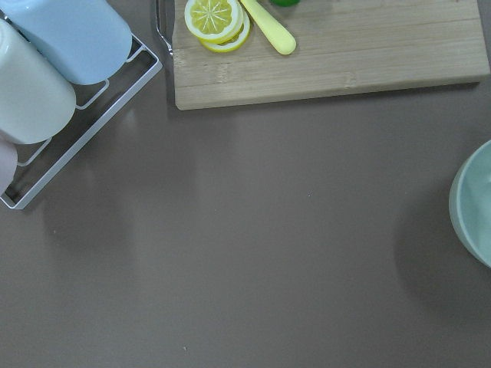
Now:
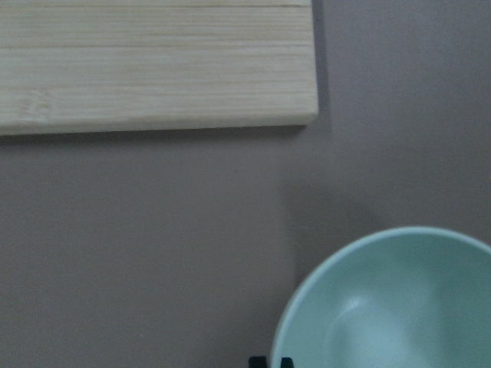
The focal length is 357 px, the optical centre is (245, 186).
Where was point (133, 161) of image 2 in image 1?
[389, 105]
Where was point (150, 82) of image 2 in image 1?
[402, 64]
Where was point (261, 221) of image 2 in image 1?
[459, 133]
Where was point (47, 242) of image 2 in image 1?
[352, 146]
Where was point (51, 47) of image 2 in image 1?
[352, 51]
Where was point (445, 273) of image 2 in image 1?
out of view
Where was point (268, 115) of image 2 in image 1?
[463, 75]
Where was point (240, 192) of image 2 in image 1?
[447, 118]
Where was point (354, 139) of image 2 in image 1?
out of view
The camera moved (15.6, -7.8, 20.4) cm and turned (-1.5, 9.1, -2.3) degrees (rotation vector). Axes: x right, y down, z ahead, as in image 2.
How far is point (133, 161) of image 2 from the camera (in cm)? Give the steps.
Same point in image 1: (389, 105)
Lens distortion: small
Corrected for the turn = (389, 105) rotated by (1.5, -9.1, 2.3) degrees = (330, 104)
Shift in x = 330 - 133 = 197 px
Pixels from centre = 330 - 245 = 85 px
Depth = (focal length * move right - pixels from centre * move ahead) / shift = (357 * 15.6 - 85 * 20.4) / 197 = (5569.2 - 1734) / 197 = 3835.2 / 197 = 19.5 cm
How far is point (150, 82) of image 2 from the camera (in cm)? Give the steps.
Same point in image 1: (402, 64)
Lens distortion: small
Corrected for the turn = (402, 64) rotated by (1.5, -9.1, 2.3) degrees = (344, 66)
Shift in x = 344 - 150 = 194 px
Pixels from centre = 344 - 245 = 99 px
Depth = (focal length * move right - pixels from centre * move ahead) / shift = (357 * 15.6 - 99 * 20.4) / 194 = (5569.2 - 2019.6) / 194 = 3549.6 / 194 = 18.3 cm
